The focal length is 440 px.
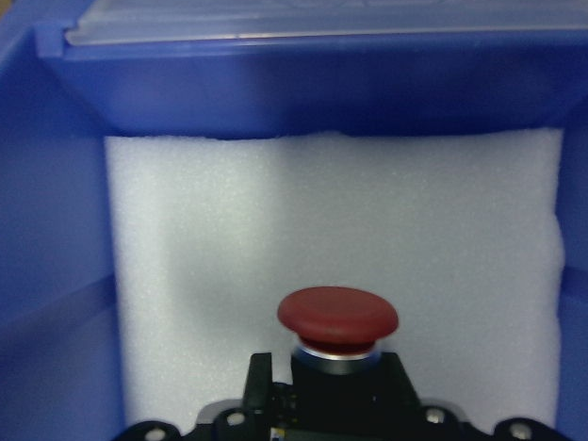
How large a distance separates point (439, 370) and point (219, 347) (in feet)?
0.285

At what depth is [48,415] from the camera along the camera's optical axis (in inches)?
5.17

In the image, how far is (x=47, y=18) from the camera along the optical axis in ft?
0.424

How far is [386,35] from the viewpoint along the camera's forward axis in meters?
0.126

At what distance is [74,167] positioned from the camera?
0.145 m

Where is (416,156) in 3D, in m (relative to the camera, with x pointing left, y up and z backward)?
(-0.046, 0.024, -0.164)

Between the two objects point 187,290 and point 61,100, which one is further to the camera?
point 187,290

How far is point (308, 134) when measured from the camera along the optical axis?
0.165 metres

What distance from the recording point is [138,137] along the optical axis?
0.165m

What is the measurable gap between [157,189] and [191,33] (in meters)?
0.061

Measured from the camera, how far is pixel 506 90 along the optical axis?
14.5cm

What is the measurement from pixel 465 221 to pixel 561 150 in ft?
0.144

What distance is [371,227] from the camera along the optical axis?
0.543ft

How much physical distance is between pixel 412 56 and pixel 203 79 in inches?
2.55

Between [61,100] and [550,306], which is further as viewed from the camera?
[550,306]

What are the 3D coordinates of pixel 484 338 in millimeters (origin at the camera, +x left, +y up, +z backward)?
(-74, -46, -168)

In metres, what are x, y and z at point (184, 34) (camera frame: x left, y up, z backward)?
(0.032, 0.055, -0.128)

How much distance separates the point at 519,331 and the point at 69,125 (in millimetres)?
177

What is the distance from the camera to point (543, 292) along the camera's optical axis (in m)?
0.165

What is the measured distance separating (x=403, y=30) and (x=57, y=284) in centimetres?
13.0

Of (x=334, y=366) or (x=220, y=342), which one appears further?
(x=220, y=342)
